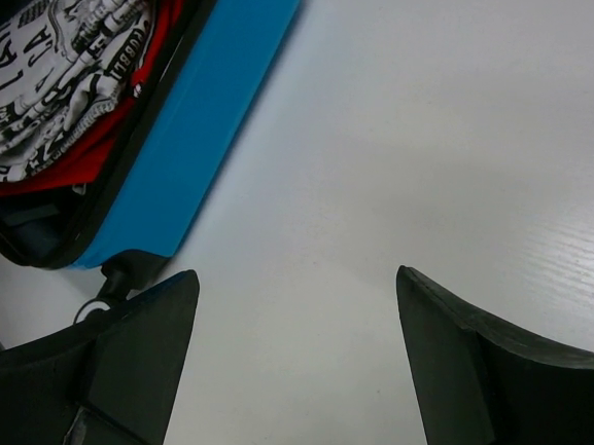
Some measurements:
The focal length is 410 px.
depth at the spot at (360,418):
272 millimetres.
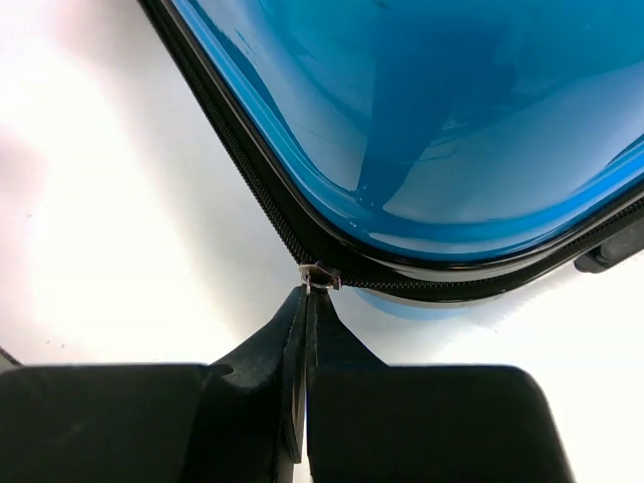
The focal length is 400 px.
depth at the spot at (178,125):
332 millimetres.
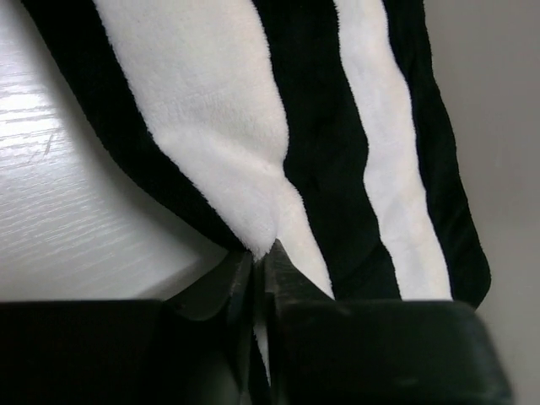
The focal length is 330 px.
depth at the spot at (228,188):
125 millimetres.
